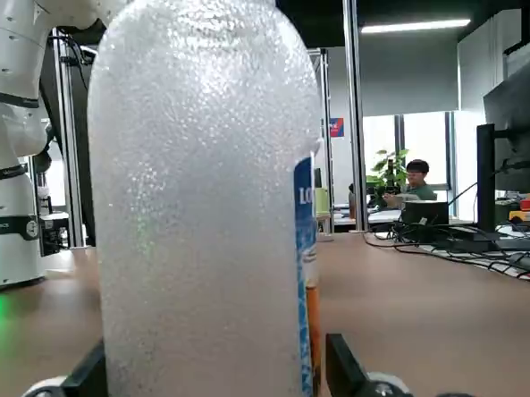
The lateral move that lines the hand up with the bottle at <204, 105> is 4 millimetres left.
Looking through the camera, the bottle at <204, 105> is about 102 millimetres away.
